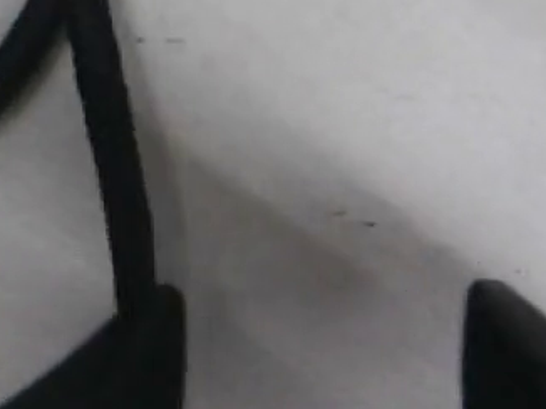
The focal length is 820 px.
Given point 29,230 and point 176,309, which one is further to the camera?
point 29,230

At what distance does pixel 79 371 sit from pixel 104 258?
0.054 metres

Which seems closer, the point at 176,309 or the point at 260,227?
the point at 176,309

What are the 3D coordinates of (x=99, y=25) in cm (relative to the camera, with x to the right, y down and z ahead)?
(-2.7, -2.8, 13.0)

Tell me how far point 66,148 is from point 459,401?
0.084m

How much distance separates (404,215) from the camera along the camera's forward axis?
0.147 m

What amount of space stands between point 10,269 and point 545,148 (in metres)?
0.095

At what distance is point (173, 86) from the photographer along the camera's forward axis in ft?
0.454

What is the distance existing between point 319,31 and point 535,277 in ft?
0.197

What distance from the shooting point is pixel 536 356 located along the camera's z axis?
9.3 centimetres

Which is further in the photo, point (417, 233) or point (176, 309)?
point (417, 233)

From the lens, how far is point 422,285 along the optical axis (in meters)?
0.150

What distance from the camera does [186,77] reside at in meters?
0.138

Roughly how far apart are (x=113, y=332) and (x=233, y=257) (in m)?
0.047

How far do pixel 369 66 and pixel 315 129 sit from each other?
0.014 meters

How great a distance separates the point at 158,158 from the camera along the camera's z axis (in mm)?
141

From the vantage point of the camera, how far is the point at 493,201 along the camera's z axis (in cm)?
14.7

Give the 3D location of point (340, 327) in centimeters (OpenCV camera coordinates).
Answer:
(1.2, 2.2, 15.0)

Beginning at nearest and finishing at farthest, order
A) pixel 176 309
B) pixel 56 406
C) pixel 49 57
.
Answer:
pixel 56 406
pixel 176 309
pixel 49 57

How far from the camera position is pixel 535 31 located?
14.2 centimetres

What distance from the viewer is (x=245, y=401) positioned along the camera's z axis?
15.2cm

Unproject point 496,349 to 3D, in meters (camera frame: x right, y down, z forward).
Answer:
(0.028, 0.018, 0.103)

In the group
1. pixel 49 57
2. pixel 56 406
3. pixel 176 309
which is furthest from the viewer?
pixel 49 57
